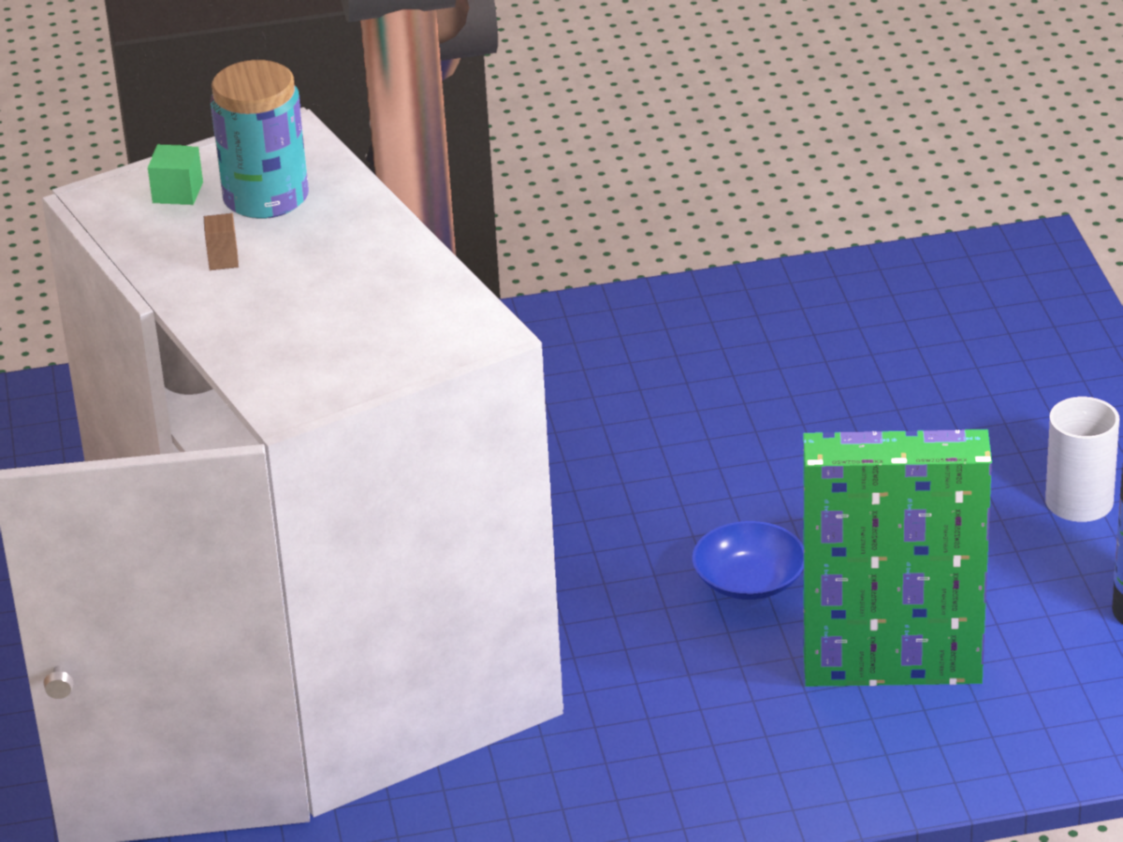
**Question:** Tell me how far into the scene the mug at <1082, 458> sits, measured from the camera. (in m)
**Answer:** 3.58

**Question:** What depth does the camera see the box at <895, 557> at? (in m)
**Answer:** 3.33

**Question:** Compute the depth of the cube at <175, 174> in camera coordinates. (in m)
**Answer:** 3.34

**Question:** Checking: how far is the bowl at <749, 559> from my camera right now? (in m)
**Answer:** 3.59

**Question:** Estimate depth: the spot at pixel <517, 162>. (in m)
**Answer:** 5.71

**Question:** Which has more distance from the camera: the spot at pixel <68, 392> or the spot at pixel <339, 782>?
**Answer:** spot at pixel <68, 392>

**Question:** Work out whether the spot at pixel <1011, 365> or the spot at pixel <309, 588> is the more distant one.
**Answer:** spot at pixel <1011, 365>

